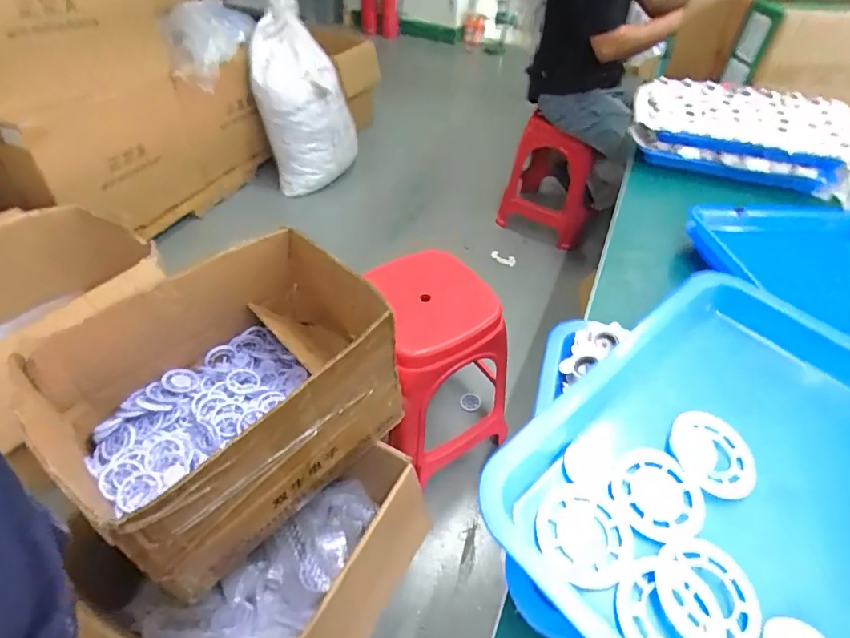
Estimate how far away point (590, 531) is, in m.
0.30
